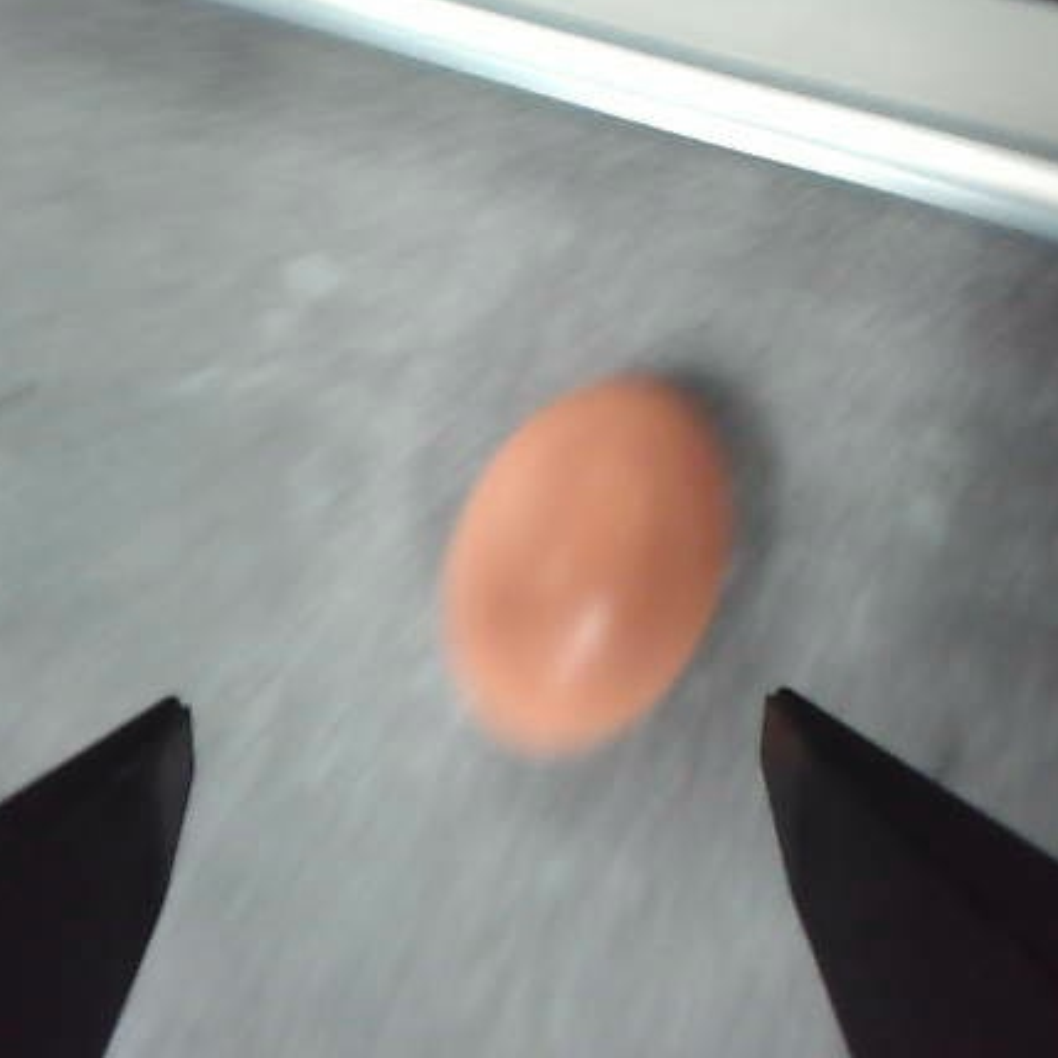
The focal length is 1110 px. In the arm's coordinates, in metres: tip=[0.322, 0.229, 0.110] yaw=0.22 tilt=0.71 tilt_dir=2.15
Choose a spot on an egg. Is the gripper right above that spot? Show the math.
Egg: at (590, 541)
Going straight down, the gripper lands at: (573, 748)
Offset right in the image ≈ 0.005 m
Offset up in the image ≈ 0.029 m
Image right, in the arm's axes = (cos(yaw), sin(yaw)) = (cos(0.22), sin(0.22)) = (0.976, 0.218)
Image up, in the arm's axes = (-sin(yaw), cos(yaw)) = (-0.218, 0.976)
Move = offset right * image right + offset up * image up = 0.005 * (0.976, 0.218) + 0.029 * (-0.218, 0.976) = (-0.001, 0.029) m
Target = tip + move = (0.322, 0.229) + (-0.001, 0.029) = (0.321, 0.258) m
Length of the move = sqrt((-0.001)^2 + 0.029^2) = 0.029 m
Lined up (within 0.02 m)? 0.029 >= 0.02, so no
